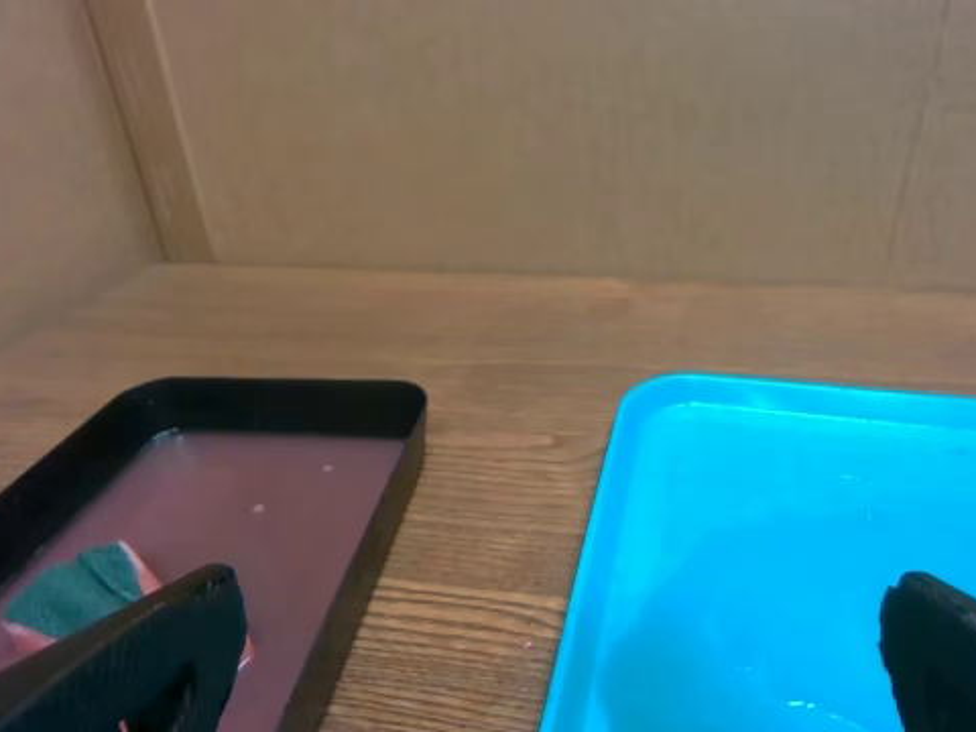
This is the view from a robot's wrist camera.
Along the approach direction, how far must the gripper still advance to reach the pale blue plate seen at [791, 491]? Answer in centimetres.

Approx. 21.9 cm.

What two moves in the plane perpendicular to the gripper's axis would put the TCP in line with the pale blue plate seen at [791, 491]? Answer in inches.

Go 4.8 in right and 5.6 in down.

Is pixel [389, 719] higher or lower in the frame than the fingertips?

Pixel [389, 719] is lower in the frame.

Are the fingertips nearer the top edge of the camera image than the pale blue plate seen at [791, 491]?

No.

